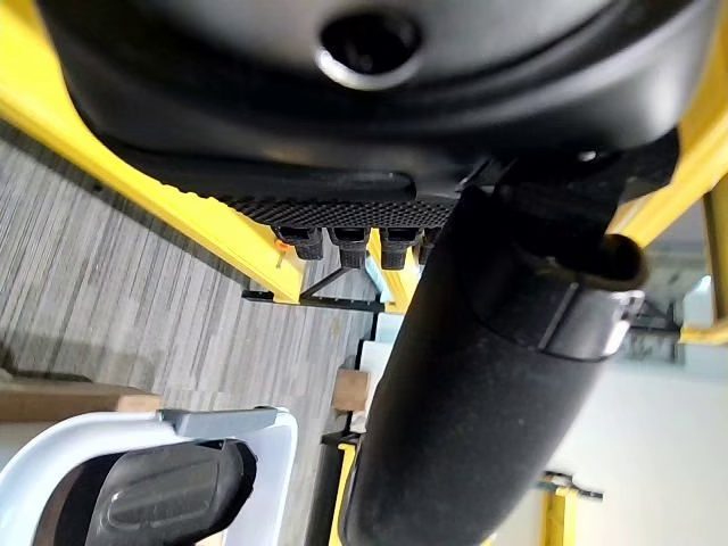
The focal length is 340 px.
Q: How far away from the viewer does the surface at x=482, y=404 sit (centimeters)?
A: 7.0
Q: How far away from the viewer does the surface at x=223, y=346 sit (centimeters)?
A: 108.5
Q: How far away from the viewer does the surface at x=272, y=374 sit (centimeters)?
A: 141.1
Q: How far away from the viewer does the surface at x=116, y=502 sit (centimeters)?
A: 34.8
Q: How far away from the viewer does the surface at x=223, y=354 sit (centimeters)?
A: 108.9
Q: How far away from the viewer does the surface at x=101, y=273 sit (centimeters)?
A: 69.0
